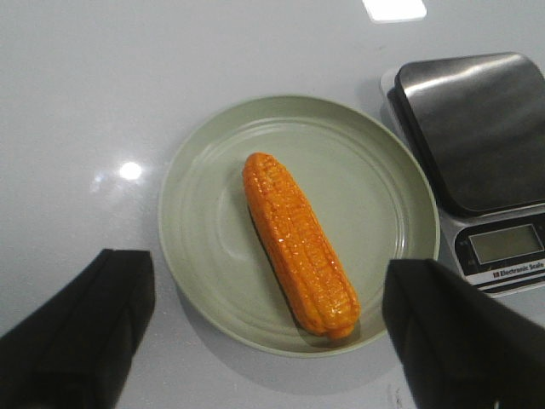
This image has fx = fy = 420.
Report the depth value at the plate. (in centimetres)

28.9 centimetres

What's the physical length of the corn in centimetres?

13.7 centimetres

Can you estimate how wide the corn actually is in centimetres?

4.1 centimetres

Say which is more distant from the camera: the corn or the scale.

the scale

